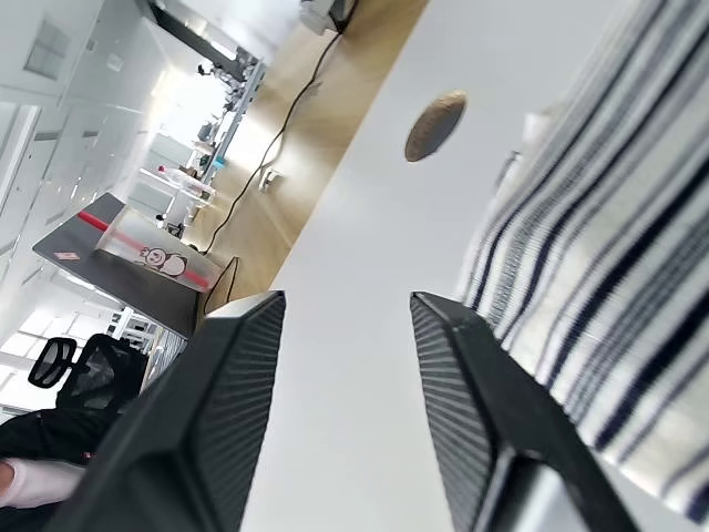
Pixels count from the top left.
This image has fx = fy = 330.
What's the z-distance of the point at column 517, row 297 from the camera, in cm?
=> 12.7cm
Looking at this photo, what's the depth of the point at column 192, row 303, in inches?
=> 23.7in
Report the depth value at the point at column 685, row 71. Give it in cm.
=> 10.3cm
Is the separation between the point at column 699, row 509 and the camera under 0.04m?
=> no
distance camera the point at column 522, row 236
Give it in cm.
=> 13.5cm
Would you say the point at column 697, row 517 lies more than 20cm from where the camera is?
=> no
